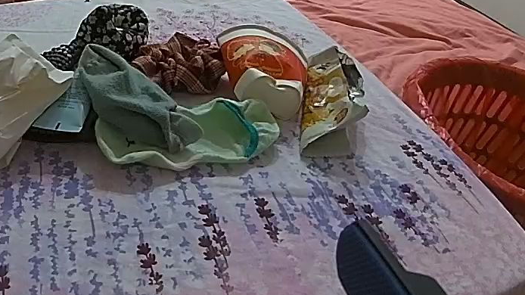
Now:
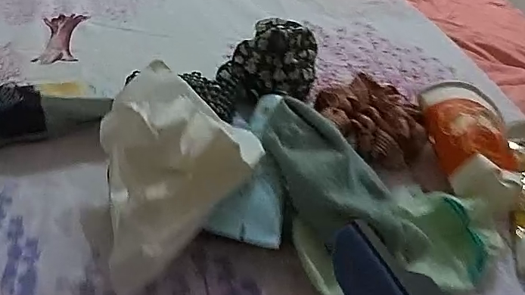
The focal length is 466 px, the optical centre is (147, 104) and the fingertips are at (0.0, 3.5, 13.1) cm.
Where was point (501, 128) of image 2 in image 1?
[292, 55]
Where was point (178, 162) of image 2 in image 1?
[9, 82]
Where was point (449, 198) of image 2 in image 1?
[225, 100]
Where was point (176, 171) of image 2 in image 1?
[9, 88]
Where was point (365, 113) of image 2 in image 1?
[171, 56]
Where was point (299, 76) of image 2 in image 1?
[122, 39]
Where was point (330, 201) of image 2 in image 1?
[111, 100]
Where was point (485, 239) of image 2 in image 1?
[257, 126]
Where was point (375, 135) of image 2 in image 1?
[175, 69]
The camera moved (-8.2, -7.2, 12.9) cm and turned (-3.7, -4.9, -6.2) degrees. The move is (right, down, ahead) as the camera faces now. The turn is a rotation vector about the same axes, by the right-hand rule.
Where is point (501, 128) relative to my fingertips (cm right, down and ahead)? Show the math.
Same point in image 1: (292, 55)
Lens distortion: too large to triangulate
Depth by eye ≈ 24.9 cm
Right of the camera ≈ 24.0 cm
Down from the camera ≈ 1.6 cm
From the fingertips = (right, down, depth) − fingertips = (24.0, 1.6, 24.9) − (0.0, 3.5, 13.1) = (24.0, -1.9, 11.8) cm
If I closed now, would that point be between the fingertips? no
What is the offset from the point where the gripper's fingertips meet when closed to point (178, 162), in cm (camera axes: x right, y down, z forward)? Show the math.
Same point in image 1: (9, 82)
Lens distortion: small
With the camera's turn undone = (9, 82) rotated by (3.7, 4.9, 6.2) degrees = (55, 40)
Disparity in x = 55 − 178 = -123 px
Pixels from centre = 55 − 147 = -92 px
Depth = (focal length × move right − pixels from centre × move ahead) ÷ disparity = (466 × (-8.2) − (-92) × 12.9) ÷ (-123) = (-3821.2 − (-1186.8)) ÷ (-123) = -2634.4 ÷ (-123) = 21.4 cm
Right of the camera = (x − centre x) × depth ÷ focal length = (178 − 147) × 21.4 ÷ 466 = 1.4 cm
Down from the camera = (y − centre y) × depth ÷ focal length = (162 − 104) × 21.4 ÷ 466 = 2.7 cm
From the fingertips = (right, down, depth) − fingertips = (1.4, 2.7, 21.4) − (0.0, 3.5, 13.1) = (1.4, -0.8, 8.3) cm
If I closed now, would that point be between the fingertips? no
